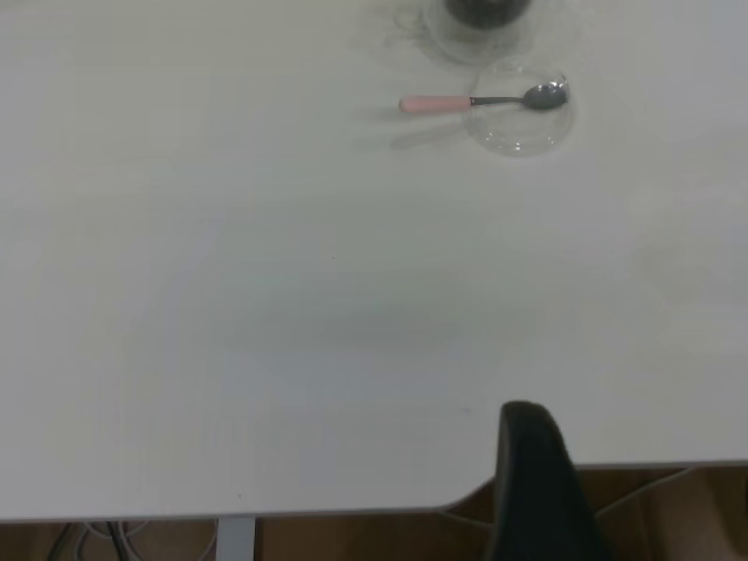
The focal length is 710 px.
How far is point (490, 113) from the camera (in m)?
0.563
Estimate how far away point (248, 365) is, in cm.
47.4
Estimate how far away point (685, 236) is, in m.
0.515
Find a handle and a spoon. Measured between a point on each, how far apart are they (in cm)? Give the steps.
Handle: at (418, 104), depth ≈ 56.7 cm
Spoon: at (549, 96), depth ≈ 56.7 cm
Gap in the image plane ≈ 10.3 cm
Depth gap = 56.7 - 56.7 = 0.0 cm
Total distance = sqrt(gap in the image plane^2 + depth gap^2) = sqrt(10.3^2 + 0.0^2) = 10.3 cm
